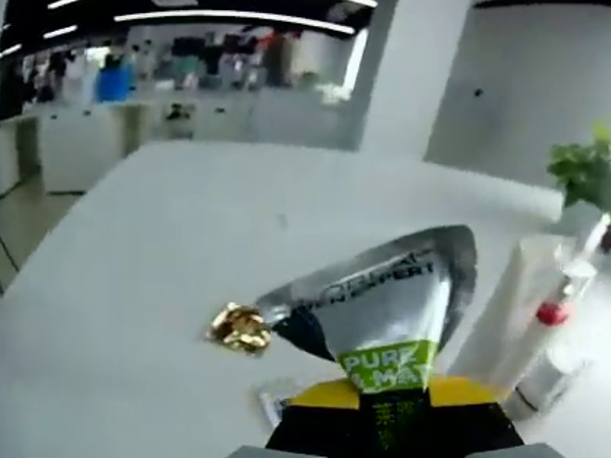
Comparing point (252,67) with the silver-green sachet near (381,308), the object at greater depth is point (252,67).
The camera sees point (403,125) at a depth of 261 cm.
